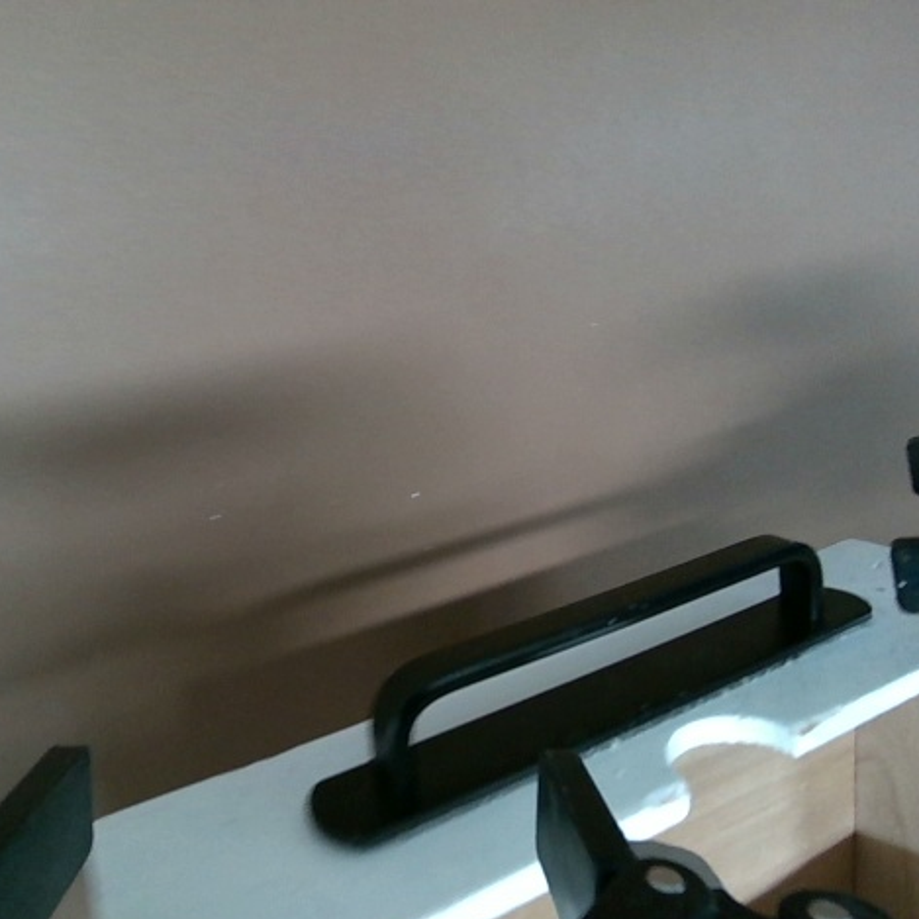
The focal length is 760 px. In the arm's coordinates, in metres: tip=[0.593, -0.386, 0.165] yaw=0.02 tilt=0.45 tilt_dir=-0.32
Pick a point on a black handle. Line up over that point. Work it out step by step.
Black handle: at (457, 667)
Where the gripper would land: (166, 543)
Gap right in the picture ≈ 0.060 m
Gap up in the picture ≈ -0.007 m
Picture right, in the arm's axes = (cos(yaw), sin(yaw)) = (cos(0.02), sin(0.02)) = (1.000, 0.020)
Picture up, in the arm's axes = (-sin(yaw), cos(yaw)) = (-0.020, 1.000)
Move = gap right * picture right + gap up * picture up = 0.060 * (1.000, 0.020) + (-0.007) * (-0.020, 1.000) = (0.060, -0.006) m
Target = tip + move = (0.593, -0.386) + (0.060, -0.006) = (0.653, -0.392) m
Length of the move = sqrt(0.060^2 + (-0.006)^2) = 0.060 m
Already lined up (within 0.02 m)? 0.060 >= 0.02, so no
